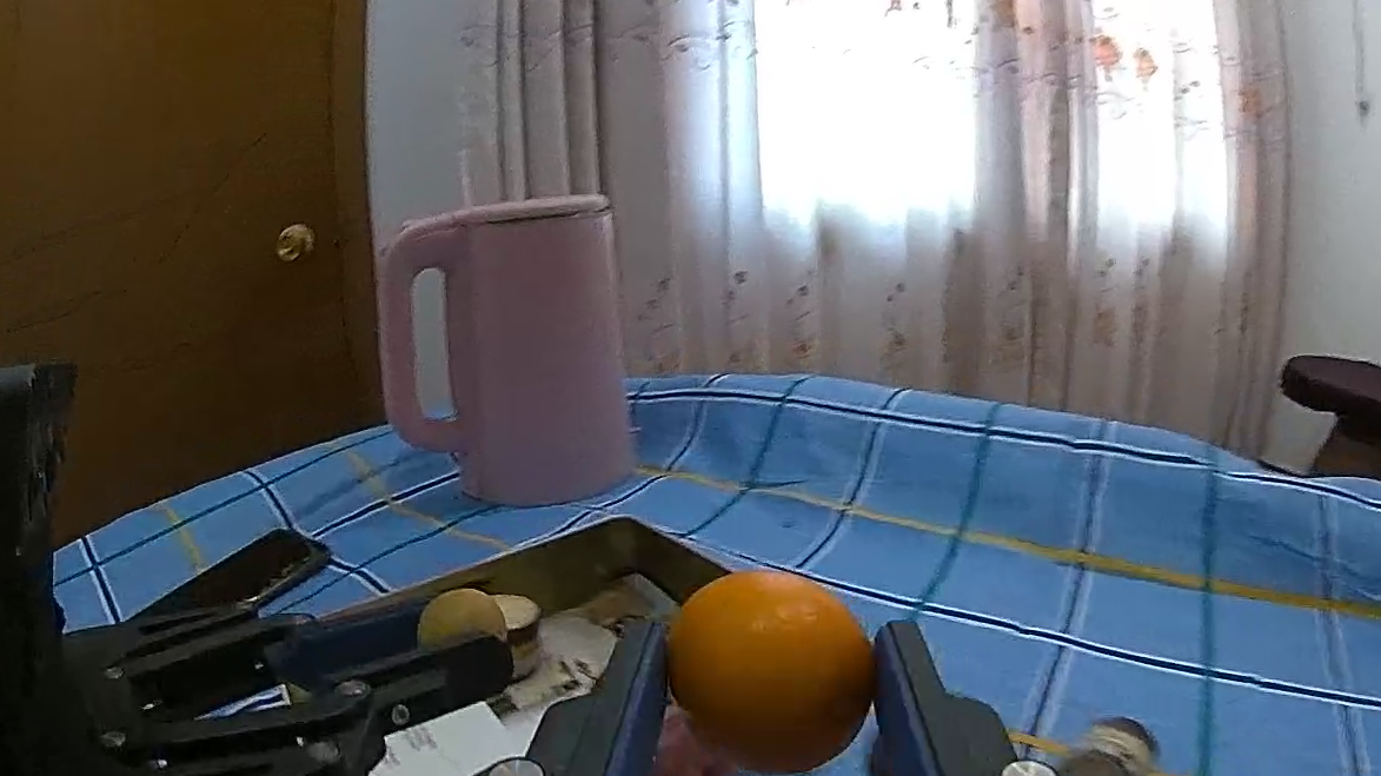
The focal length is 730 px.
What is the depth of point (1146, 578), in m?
0.365
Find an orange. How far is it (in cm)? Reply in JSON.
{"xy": [771, 664], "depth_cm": 10.8}
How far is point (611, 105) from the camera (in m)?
1.027
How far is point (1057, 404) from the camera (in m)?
1.588
